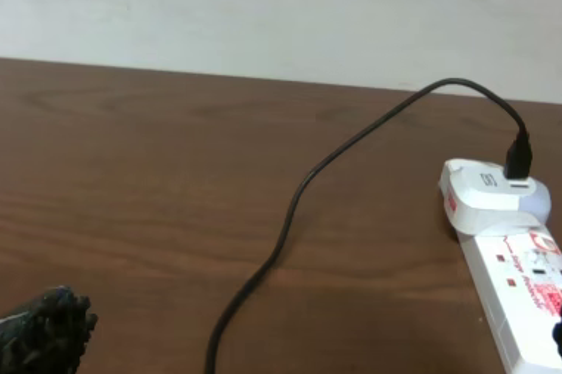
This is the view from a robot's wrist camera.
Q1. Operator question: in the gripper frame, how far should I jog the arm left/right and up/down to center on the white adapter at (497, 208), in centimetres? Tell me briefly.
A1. It's 12.5 centimeters right and 9.6 centimeters down.

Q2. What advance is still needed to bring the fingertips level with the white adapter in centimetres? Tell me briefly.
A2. Roughly 20.9 centimeters.

